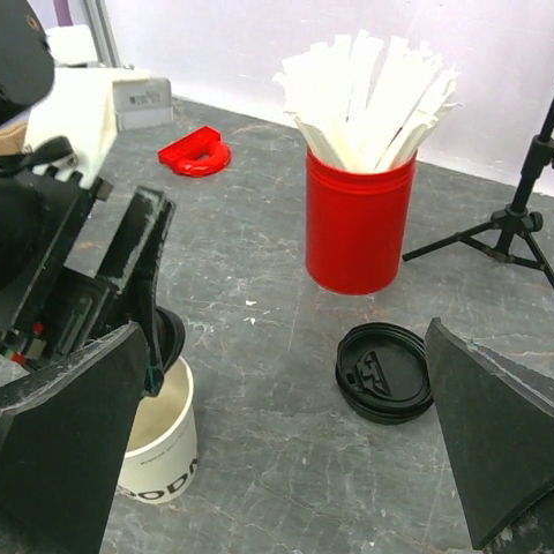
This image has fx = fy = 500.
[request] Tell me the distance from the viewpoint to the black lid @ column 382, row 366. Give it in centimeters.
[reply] About 44.6 cm from the camera.
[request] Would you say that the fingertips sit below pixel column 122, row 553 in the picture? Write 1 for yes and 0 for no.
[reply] 0.
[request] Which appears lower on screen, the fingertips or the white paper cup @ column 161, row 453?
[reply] In the photo, the white paper cup @ column 161, row 453 appears lower than the fingertips.
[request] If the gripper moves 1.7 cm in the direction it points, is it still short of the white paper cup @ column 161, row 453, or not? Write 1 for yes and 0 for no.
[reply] 1
